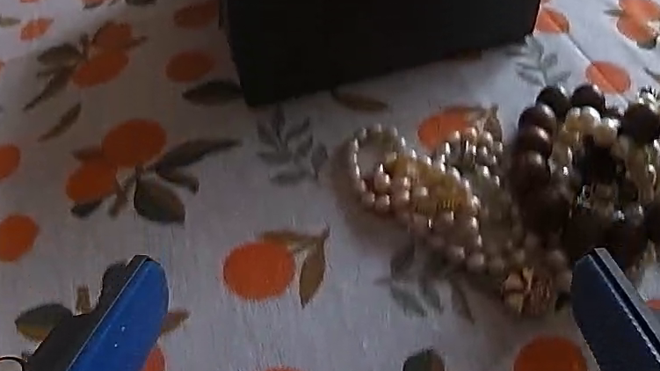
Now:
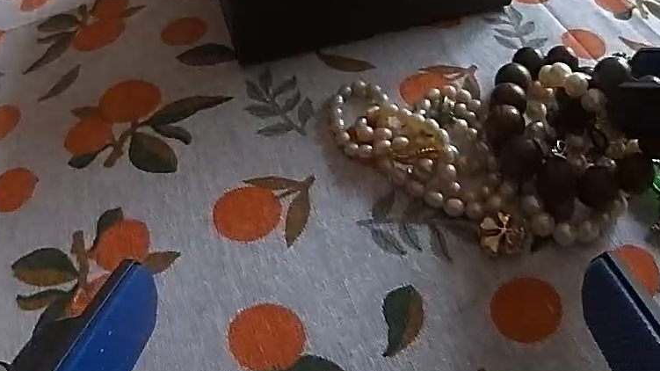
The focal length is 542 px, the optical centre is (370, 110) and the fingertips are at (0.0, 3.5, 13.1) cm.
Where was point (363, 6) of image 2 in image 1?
[378, 43]
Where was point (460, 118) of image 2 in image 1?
[482, 165]
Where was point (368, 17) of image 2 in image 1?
[384, 52]
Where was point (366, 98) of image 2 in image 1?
[382, 143]
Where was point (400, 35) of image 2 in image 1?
[417, 71]
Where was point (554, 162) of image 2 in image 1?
[581, 214]
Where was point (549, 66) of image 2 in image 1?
[577, 110]
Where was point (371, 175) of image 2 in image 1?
[389, 228]
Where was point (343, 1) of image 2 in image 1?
[357, 38]
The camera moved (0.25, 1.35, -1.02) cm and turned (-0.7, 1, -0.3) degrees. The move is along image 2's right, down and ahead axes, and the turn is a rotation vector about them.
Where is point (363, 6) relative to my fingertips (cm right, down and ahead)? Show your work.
Match in image 1: (378, 43)
Lens distortion: small
With the camera's turn undone = (378, 43) rotated by (0.7, -1, 0.3) degrees = (369, 36)
Shift in y = 36 - 6 = 30 px
Pixels from centre = 36 - 110 = -74 px
Depth = (focal length * move down - pixels from centre * move ahead) / shift = (542 * 1.35 - (-74) * (-1.02)) / 30 = (731.7 - 75.48) / 30 = 656.22 / 30 = 21.9 cm
Right of the camera = (x - centre x) * depth / focal length = (363 - 370) * 21.9 / 542 = -0.3 cm
Down from the camera = (y - centre y) * depth / focal length = (6 - 110) * 21.9 / 542 = -4.2 cm
Offset = (right, down, depth) - fingertips = (-0.3, -4.2, 21.9) - (0.0, 3.5, 13.1) = (-0.3, -7.7, 8.8) cm
If I closed now, would that point be between the fingertips? no
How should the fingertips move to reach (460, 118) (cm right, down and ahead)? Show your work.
Match in image 1: (482, 165)
Lens distortion: small
With the camera's turn undone = (482, 165) rotated by (0.7, -1, 0.3) degrees = (472, 159)
Shift in y = 159 - 118 = 41 px
Pixels from centre = 159 - 110 = 49 px
Depth = (focal length * move down - pixels from centre * move ahead) / shift = (542 * 1.35 - 49 * (-1.02)) / 41 = (731.7 - (-49.98)) / 41 = 781.68 / 41 = 19.1 cm
Right of the camera = (x - centre x) * depth / focal length = (460 - 370) * 19.1 / 542 = 3.2 cm
Down from the camera = (y - centre y) * depth / focal length = (118 - 110) * 19.1 / 542 = 0.3 cm
Offset = (right, down, depth) - fingertips = (3.2, 0.3, 19.1) - (0.0, 3.5, 13.1) = (3.2, -3.2, 6.0) cm
If I closed now, would that point be between the fingertips? no
